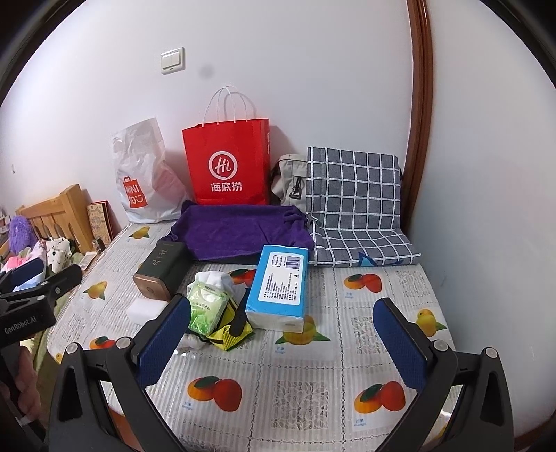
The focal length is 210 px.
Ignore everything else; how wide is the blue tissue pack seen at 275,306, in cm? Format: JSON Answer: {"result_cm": 8.7}
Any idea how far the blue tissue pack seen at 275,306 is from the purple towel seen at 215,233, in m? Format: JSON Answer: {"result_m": 0.321}
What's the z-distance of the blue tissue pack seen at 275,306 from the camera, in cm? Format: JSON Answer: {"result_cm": 31.0}
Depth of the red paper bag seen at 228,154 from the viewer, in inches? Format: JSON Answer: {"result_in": 21.2}
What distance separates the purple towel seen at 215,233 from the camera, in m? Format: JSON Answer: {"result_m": 0.556}
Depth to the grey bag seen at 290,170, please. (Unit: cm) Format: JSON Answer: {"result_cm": 57.8}
